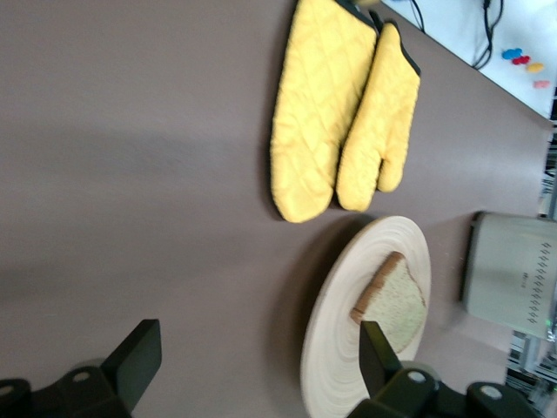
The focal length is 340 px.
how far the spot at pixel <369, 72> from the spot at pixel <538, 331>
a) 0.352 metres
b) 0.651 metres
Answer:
b
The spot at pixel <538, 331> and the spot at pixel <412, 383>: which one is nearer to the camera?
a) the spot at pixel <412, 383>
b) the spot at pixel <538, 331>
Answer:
a
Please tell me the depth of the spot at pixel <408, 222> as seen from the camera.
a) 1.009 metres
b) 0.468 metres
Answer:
b
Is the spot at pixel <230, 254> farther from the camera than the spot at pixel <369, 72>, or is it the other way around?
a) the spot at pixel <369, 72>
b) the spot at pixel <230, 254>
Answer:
a
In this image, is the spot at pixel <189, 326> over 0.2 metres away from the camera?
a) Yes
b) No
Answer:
a
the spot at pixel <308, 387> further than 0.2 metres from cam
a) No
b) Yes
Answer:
b
